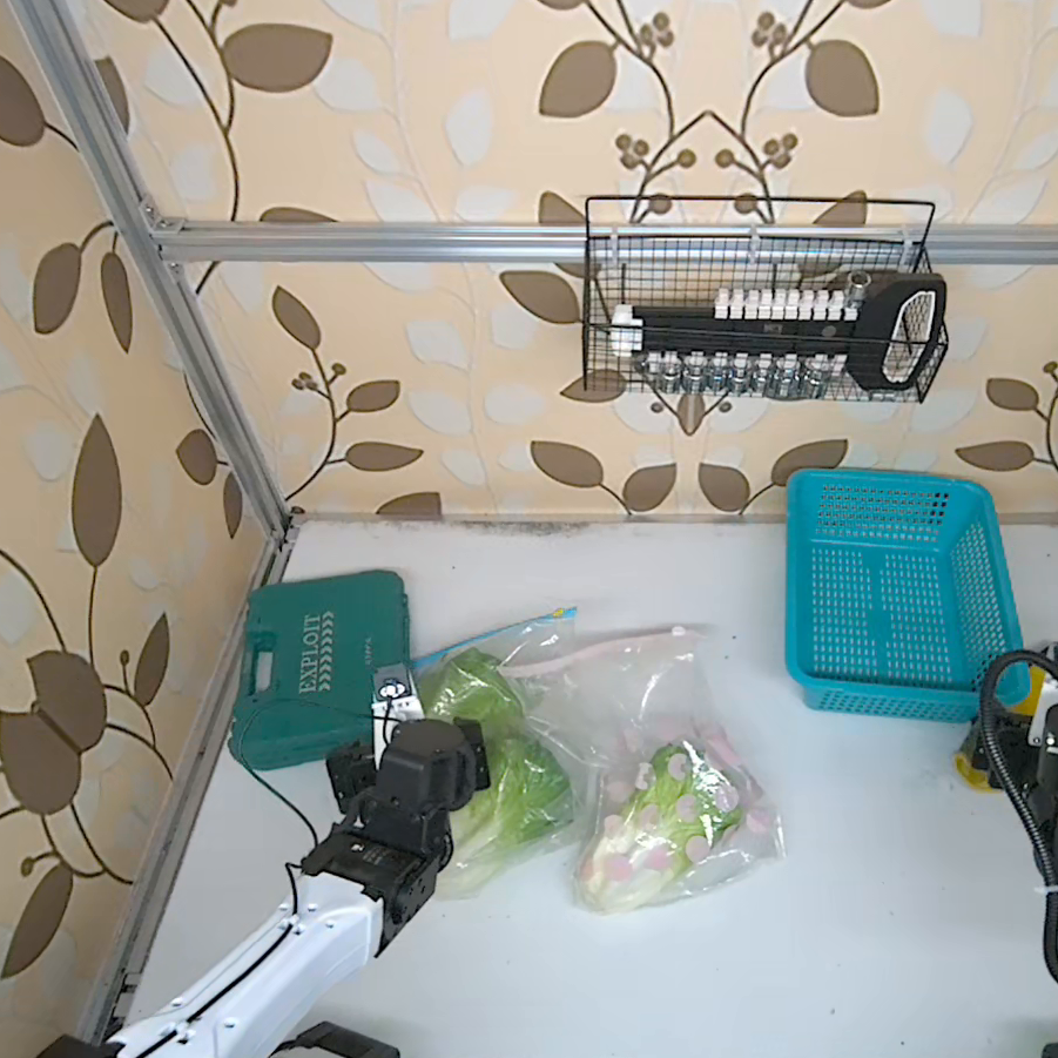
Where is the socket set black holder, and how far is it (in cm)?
(885, 329), 84.9 cm
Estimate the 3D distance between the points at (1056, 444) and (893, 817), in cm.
56.5
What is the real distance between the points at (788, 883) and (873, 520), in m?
0.520
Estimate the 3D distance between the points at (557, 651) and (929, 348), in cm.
49.9
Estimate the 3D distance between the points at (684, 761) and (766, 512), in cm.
50.3
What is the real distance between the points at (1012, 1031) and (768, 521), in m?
0.688
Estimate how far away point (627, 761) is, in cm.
86.3
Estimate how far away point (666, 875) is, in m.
0.844
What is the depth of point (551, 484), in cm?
122.8
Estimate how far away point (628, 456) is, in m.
1.179
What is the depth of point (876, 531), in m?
1.179
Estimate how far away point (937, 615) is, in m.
1.117
